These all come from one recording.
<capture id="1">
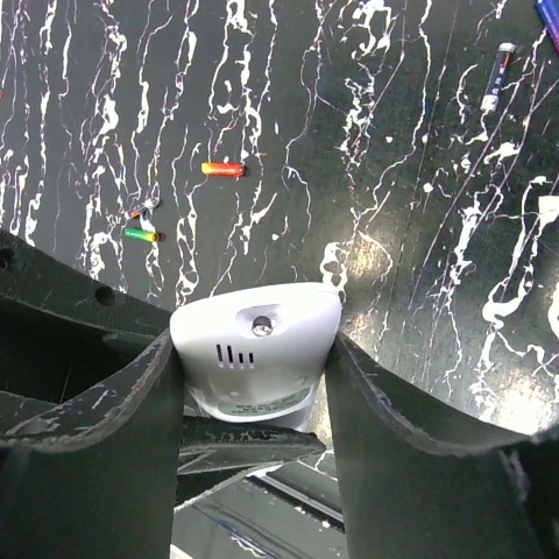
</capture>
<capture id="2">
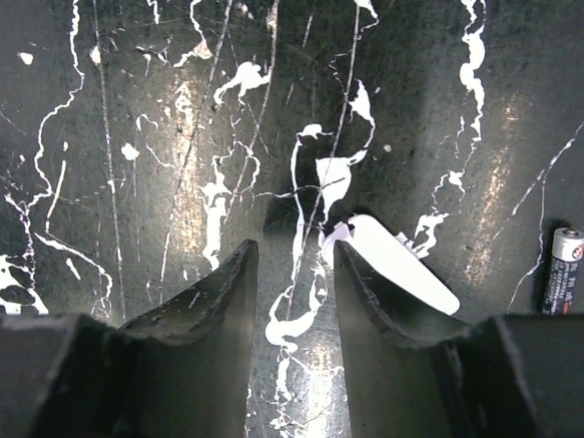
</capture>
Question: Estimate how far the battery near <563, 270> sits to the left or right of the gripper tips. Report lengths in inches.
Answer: 4.0 inches right

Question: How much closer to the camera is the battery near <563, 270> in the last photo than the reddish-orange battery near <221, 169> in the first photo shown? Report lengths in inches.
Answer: 10.9 inches

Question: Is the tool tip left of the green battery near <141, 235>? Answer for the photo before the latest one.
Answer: nope

